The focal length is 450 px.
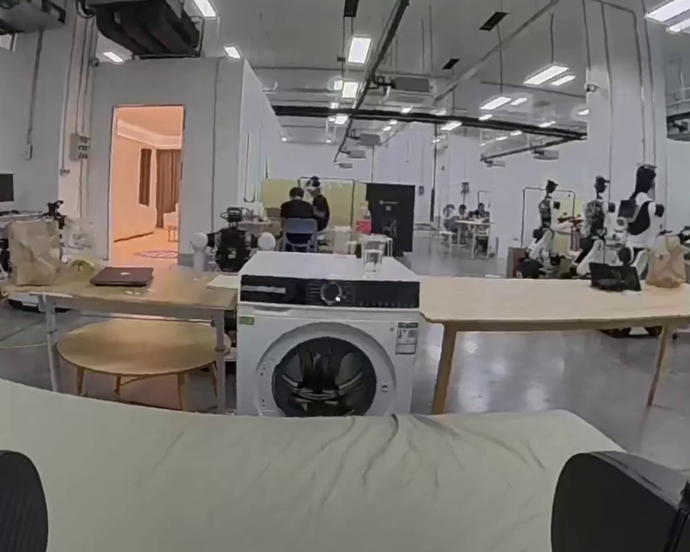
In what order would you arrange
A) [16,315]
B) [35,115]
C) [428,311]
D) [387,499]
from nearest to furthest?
[387,499] < [428,311] < [16,315] < [35,115]

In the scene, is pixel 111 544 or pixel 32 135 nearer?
pixel 111 544

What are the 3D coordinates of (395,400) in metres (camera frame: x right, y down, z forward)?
(0.173, 0.414, 1.478)

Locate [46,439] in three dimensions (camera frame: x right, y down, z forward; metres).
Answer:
(-0.598, 0.352, 0.759)

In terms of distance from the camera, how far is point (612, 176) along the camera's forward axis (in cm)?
541.4

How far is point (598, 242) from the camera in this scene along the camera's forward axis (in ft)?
15.720

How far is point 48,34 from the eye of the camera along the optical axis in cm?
463.7

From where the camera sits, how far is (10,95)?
14.753 ft

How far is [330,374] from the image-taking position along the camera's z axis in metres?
1.535

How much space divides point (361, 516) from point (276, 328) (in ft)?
2.573

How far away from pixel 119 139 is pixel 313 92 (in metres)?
3.870

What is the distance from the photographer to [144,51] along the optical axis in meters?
5.233

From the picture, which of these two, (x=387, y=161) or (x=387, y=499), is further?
(x=387, y=161)

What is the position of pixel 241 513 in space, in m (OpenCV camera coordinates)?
(-0.159, 0.390, 0.665)

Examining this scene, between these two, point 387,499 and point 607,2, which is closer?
point 387,499

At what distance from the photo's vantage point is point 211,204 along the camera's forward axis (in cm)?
602.7

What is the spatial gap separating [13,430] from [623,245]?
456.6cm

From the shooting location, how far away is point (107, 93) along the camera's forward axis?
18.024 feet

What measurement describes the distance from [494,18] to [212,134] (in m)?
6.211

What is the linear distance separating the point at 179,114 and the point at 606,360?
19.865ft

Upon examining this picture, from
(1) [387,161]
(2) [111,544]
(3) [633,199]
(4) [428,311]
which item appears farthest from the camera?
(1) [387,161]

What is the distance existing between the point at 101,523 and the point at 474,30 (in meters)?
9.771

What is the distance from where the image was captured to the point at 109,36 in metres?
4.572
